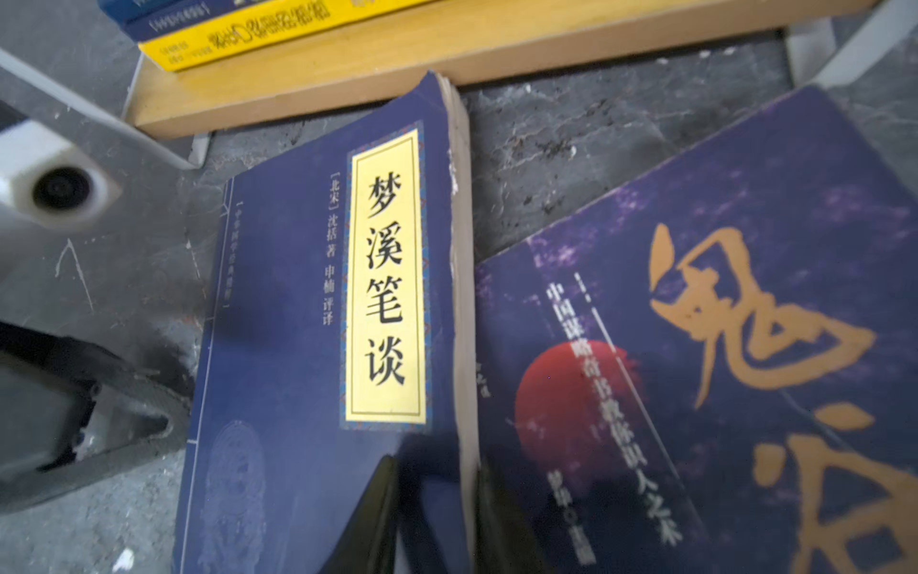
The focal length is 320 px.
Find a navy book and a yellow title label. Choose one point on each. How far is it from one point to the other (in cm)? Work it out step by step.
Navy book: pixel (699, 331), depth: about 8.4 cm
Yellow title label: pixel (384, 355), depth: about 10.3 cm
Difference in the image plane: about 8.6 cm
Depth difference = 10.3 - 8.4 = 1.9 cm
Straight-line distance = sqrt(difference in the image plane^2 + depth difference^2) = sqrt(8.6^2 + 1.9^2) = 8.8 cm
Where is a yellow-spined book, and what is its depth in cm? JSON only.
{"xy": [269, 22], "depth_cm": 12.5}
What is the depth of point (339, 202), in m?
0.126
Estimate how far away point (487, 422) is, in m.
0.099
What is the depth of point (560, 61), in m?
0.106
